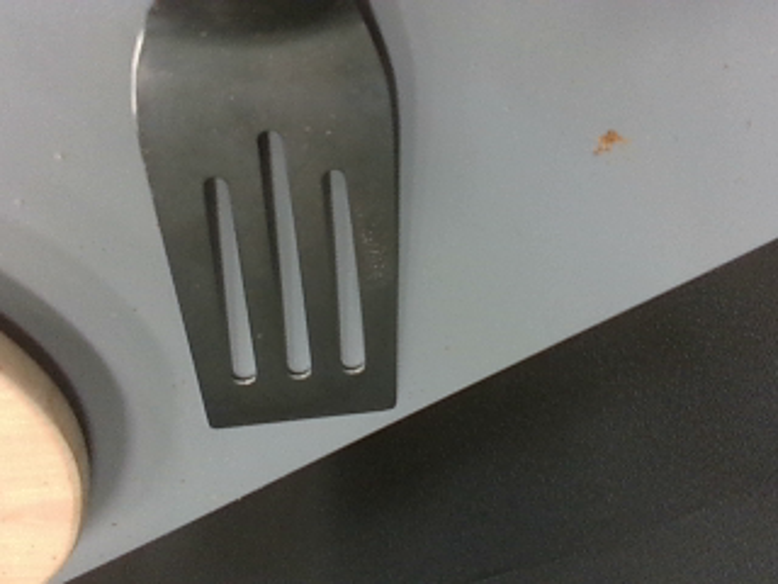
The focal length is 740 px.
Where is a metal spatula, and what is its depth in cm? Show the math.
Pixel: (266, 105)
Endpoints: (159, 217), (396, 191)
Size in pixels = √((396 - 159)² + (217 - 191)²) = 238 px
Physical size ≈ 4.2 cm
Depth = focal length × physical size / size in pixels = 740 × 4.2 / 238 = 13.1 cm
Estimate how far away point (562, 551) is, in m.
0.298
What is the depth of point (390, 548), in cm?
32.9
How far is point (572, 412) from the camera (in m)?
0.335
